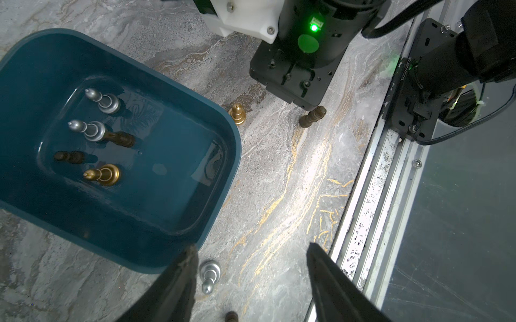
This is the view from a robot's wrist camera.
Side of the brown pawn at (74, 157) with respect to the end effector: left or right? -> left
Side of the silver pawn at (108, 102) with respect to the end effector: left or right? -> left
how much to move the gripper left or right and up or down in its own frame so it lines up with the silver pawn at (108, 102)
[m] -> 0.180 m left and 0.039 m up
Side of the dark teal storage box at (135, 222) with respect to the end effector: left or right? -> left
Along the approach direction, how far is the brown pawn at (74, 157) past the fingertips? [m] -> about 0.124 m
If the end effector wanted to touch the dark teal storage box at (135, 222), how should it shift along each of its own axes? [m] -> 0.143 m left, 0.080 m down and 0.096 m forward
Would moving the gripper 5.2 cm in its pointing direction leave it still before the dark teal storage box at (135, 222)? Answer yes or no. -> yes
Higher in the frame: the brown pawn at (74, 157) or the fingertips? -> the brown pawn at (74, 157)
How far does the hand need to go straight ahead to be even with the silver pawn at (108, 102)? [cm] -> about 16.2 cm
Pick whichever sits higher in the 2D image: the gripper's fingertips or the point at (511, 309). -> the gripper's fingertips
